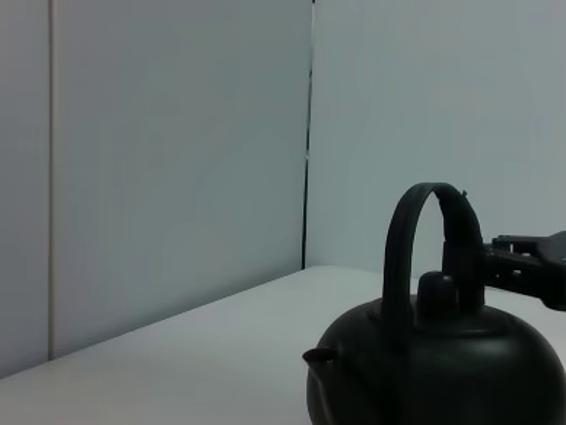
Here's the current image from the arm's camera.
Prompt: Is the teapot at pixel (441,397) in front of point (499,13), as seen from the camera? Answer yes or no.
Response: Yes.

Prompt: Find the depth of point (89,186).
Response: ~26.2 in.

Prompt: Let me know whether point (245,43) is farther from the camera than 70 in. Answer yes or no.
Response: No.

Prompt: Which has the larger depth value, point (451,278) or point (169,249)?
Response: Point (169,249).

Prompt: I'd like to know which is nearer the camera: point (508,397) or point (229,148).
Response: Point (508,397).

Prompt: How far is the teapot at pixel (441,397) away from point (451,278)?
Response: ~2.8 in.

